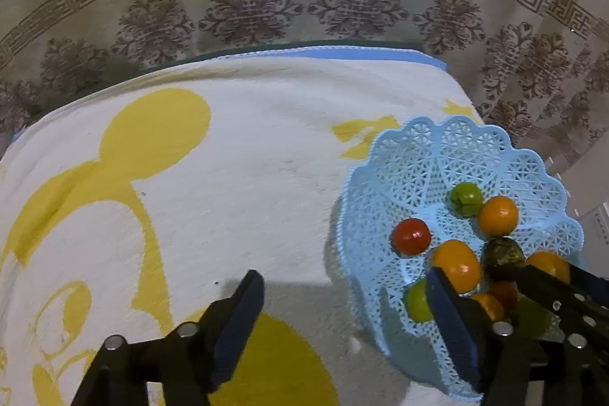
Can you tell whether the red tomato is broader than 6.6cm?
No
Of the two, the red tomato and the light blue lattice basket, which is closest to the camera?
The red tomato
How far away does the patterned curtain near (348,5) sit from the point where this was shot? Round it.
33cm
